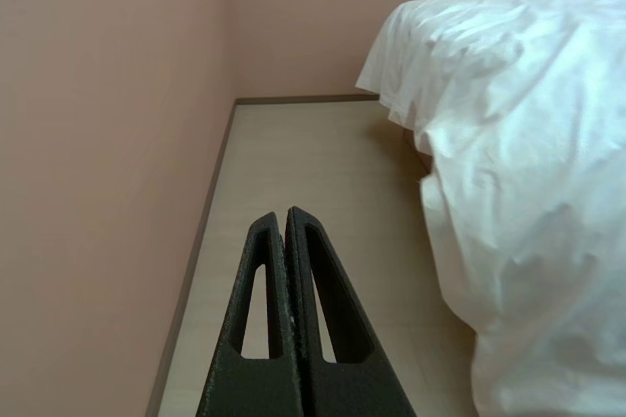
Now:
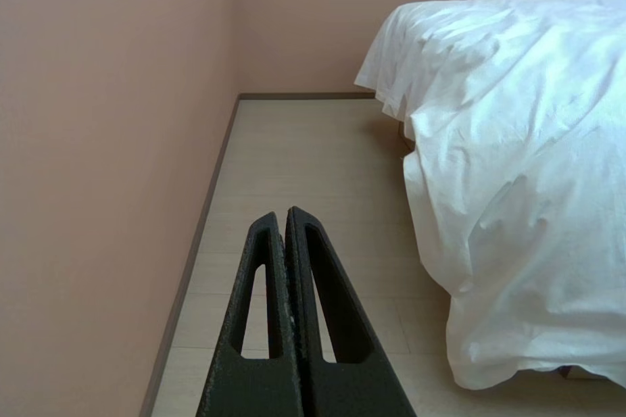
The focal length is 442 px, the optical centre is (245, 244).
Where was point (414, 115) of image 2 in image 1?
[429, 129]
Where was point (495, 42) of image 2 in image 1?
[517, 43]
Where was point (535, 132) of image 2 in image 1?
[579, 153]
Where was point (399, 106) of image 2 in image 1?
[408, 113]
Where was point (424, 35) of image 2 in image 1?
[433, 36]
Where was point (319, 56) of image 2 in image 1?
[318, 58]
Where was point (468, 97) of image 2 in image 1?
[492, 109]
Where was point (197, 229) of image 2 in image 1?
[192, 250]
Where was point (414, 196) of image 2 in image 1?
[434, 225]
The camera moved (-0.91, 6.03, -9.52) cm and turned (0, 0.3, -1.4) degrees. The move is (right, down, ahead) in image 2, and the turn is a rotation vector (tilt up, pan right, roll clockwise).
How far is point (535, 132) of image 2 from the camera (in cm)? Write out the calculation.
In image 1: (579, 153)
Lens distortion: small
Without the rotation = (579, 153) rotated by (0, -0.3, 1.4) degrees = (577, 161)
Shift in x = 577 - 535 = 42 px
Pixels from centre = 577 - 245 = 332 px
Depth = (focal length × move right - pixels from centre × move ahead) / shift = (442 × (-0.91) - 332 × (-9.52)) / 42 = (-402.22 - (-3160.64)) / 42 = 2758.42 / 42 = 65.7 cm
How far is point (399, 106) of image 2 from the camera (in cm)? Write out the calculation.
In image 1: (408, 113)
Lens distortion: small
Without the rotation = (408, 113) rotated by (0, -0.3, 1.4) degrees = (409, 117)
Shift in y = 117 - 106 = 11 px
Pixels from centre = 117 - 244 = -127 px
Depth = (focal length × move down - pixels from centre × move ahead) / shift = (442 × 6.03 - (-127) × (-9.52)) / 11 = (2665.26 - 1209.04) / 11 = 1456.22 / 11 = 132.4 cm
